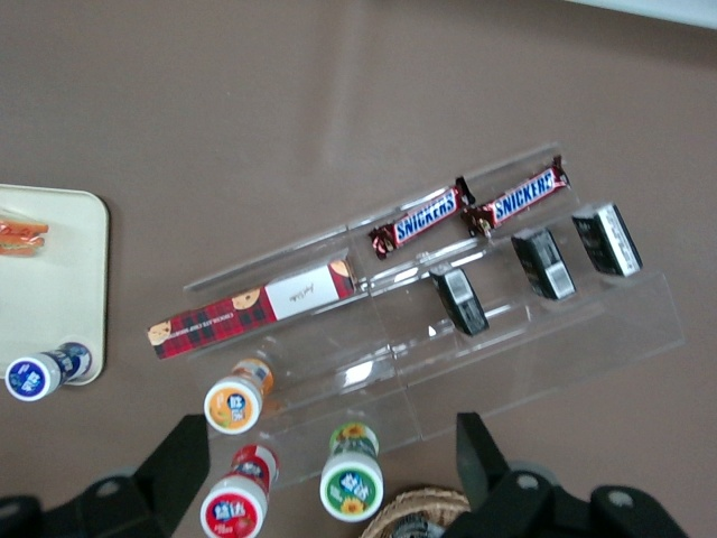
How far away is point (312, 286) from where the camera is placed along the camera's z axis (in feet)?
1.56

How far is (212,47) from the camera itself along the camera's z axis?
56.1 centimetres

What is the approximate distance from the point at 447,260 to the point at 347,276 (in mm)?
163

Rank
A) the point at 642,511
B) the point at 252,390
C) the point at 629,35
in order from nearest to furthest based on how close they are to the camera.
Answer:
the point at 642,511 → the point at 252,390 → the point at 629,35

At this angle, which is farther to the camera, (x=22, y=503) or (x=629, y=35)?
(x=629, y=35)

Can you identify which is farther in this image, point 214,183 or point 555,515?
point 214,183

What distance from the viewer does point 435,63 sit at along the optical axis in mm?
559

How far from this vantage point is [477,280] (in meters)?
0.58

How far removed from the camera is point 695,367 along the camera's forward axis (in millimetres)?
586

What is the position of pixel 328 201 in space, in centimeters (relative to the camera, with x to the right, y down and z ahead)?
(-4.6, -9.1, 57.5)

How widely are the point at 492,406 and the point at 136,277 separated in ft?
1.71

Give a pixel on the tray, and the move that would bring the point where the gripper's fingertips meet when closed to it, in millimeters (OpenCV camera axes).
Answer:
[56, 281], offset (-414, -36, 435)

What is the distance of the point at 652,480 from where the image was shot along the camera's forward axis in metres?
0.60

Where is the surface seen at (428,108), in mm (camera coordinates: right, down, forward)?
(85, -211, 563)

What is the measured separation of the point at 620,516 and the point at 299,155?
1.781 ft

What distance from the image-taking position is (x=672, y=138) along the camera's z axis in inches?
22.10

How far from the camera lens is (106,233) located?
0.58 meters

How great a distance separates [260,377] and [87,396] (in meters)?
0.31
